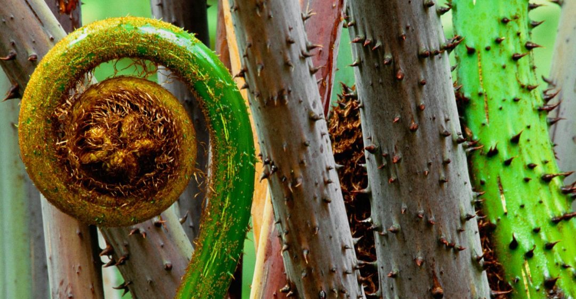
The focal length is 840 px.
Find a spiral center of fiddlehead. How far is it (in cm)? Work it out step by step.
Pixel: (119, 138)
Endpoints: (54, 117), (178, 155)
Apparent size = √((178 − 54)² + (155 − 117)²) = 130 px
Actual size ≈ 7.0 cm
Distance from the camera = focal length × actual size / apparent size = 840 × 7.0 / 130 = 45.2 cm
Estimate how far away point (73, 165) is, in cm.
44.9
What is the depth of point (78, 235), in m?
0.60
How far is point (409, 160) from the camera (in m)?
0.49
